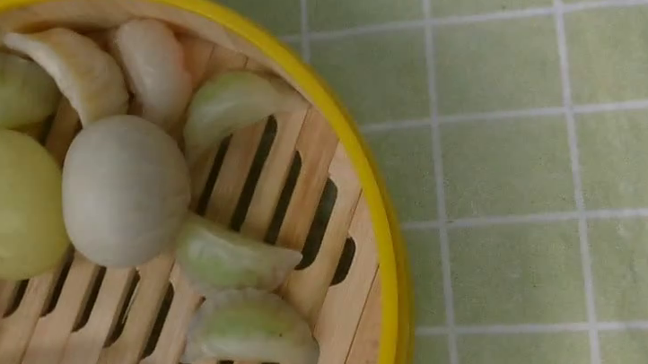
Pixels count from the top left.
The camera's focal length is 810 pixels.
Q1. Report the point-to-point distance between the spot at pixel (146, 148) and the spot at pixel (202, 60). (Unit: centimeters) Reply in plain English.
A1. Close to 5.4 centimeters.

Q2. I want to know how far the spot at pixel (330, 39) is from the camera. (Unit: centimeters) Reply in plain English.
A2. Estimated at 33.1 centimeters.

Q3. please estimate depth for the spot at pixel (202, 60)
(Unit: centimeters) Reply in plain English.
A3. Maybe 29.8 centimeters.

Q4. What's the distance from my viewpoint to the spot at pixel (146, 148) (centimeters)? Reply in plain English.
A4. Its depth is about 25.9 centimeters.

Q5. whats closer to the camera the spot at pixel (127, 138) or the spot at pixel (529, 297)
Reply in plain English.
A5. The spot at pixel (127, 138) is closer to the camera.

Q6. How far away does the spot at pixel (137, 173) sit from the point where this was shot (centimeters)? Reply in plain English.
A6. The camera is 25.3 centimeters from the spot at pixel (137, 173).

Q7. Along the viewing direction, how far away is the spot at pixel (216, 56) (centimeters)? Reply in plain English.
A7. Its depth is about 29.9 centimeters.

